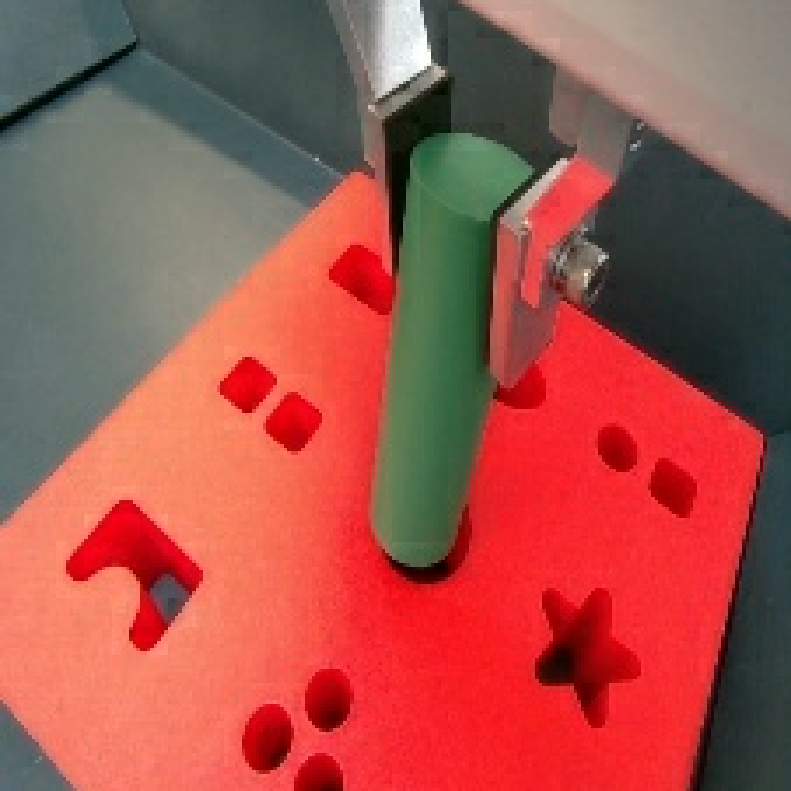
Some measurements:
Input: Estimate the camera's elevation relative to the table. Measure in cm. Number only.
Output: 23.3
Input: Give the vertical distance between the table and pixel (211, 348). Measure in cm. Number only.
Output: 4.8
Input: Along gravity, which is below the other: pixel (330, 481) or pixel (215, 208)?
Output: pixel (215, 208)
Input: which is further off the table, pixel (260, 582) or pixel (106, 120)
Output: pixel (260, 582)
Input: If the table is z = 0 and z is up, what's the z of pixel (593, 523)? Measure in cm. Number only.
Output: 4.4
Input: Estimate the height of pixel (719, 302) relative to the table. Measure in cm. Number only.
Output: 3.9
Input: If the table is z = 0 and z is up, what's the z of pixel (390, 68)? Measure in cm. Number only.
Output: 16.6
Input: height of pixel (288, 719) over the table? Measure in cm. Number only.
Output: 4.5
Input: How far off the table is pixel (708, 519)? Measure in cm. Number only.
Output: 4.3
